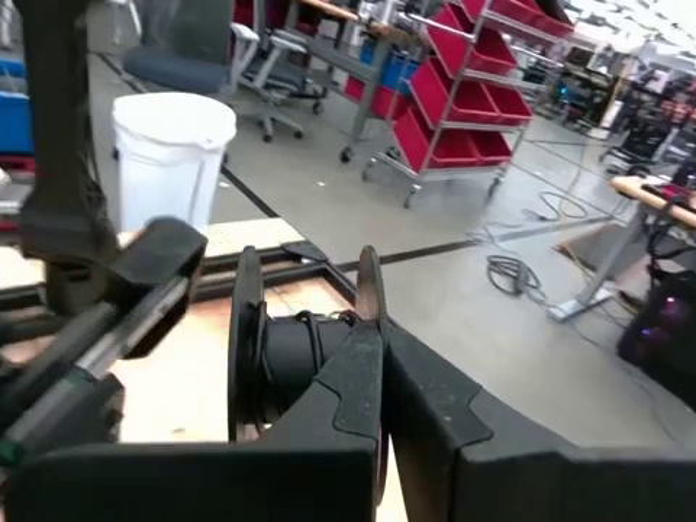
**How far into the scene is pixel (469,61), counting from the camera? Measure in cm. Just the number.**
287.5

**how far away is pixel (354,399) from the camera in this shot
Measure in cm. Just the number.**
6.9

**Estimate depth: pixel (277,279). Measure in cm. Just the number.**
70.8

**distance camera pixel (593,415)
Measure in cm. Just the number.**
199.0

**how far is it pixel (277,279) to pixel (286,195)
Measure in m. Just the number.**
2.211

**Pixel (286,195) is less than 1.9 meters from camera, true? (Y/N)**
N

